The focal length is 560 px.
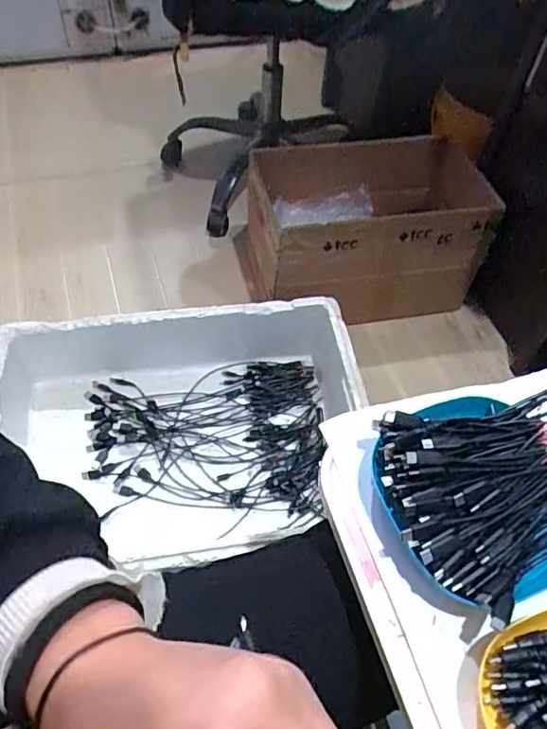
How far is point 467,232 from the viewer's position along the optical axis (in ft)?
3.458

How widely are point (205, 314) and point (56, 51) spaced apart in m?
1.326

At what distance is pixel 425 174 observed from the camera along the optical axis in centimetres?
117.0

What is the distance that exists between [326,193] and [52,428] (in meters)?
0.693

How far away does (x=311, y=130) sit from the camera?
4.175 feet

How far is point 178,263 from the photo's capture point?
4.513 feet

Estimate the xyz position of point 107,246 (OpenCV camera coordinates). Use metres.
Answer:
(-0.418, -0.297, 1.398)

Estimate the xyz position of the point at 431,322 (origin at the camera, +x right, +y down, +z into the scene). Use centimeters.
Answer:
(34.4, -9.2, 121.1)

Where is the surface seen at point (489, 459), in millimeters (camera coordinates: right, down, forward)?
(150, 66, 386)

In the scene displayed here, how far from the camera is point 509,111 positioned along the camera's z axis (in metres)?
1.010

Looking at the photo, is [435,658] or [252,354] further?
[252,354]

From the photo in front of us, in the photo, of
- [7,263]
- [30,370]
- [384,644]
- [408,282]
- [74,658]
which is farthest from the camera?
[7,263]

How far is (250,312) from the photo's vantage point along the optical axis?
100.1 cm

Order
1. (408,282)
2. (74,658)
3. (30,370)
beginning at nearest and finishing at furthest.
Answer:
(74,658), (30,370), (408,282)

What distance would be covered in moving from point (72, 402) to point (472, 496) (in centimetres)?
80.9

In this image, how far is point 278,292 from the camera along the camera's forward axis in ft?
3.544

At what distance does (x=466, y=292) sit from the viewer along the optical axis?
1.187 meters

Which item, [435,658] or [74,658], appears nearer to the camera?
[74,658]

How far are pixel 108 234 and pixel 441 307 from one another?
85.5 cm

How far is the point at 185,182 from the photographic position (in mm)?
1440

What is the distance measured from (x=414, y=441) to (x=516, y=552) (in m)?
0.094

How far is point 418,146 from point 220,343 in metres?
0.563

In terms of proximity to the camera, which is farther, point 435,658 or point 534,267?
point 534,267
